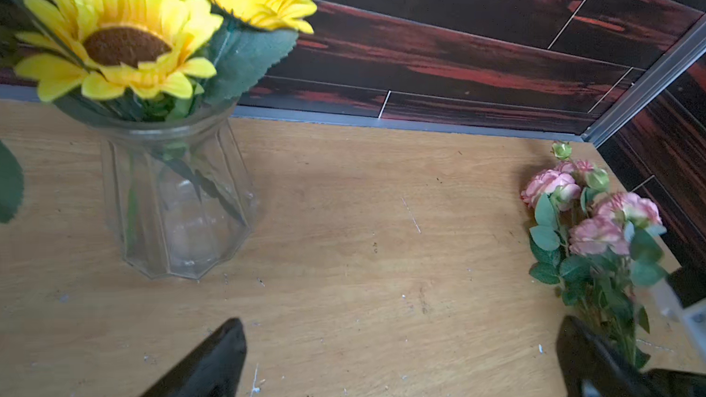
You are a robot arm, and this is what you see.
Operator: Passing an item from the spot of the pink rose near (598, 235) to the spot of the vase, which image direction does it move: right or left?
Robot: left
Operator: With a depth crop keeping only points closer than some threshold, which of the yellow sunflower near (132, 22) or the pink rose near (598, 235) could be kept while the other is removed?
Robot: the yellow sunflower
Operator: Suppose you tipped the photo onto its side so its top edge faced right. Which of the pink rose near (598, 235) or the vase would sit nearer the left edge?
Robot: the pink rose
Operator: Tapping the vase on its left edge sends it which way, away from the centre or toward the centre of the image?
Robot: toward the centre
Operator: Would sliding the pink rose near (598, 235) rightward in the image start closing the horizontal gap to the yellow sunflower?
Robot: no
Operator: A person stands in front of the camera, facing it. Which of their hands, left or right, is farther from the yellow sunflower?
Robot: left
